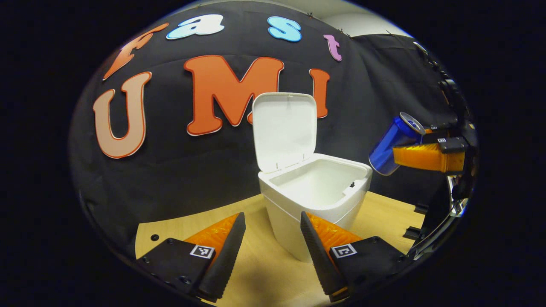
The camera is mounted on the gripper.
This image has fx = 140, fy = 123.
Of the spot at x=191, y=221 and the spot at x=353, y=74, the more remote from the camera is the spot at x=353, y=74.
Of the spot at x=170, y=146 and the spot at x=205, y=209, the more remote from the camera is the spot at x=205, y=209.
Of the spot at x=189, y=207 and the spot at x=282, y=94, the more remote from the camera is the spot at x=189, y=207.
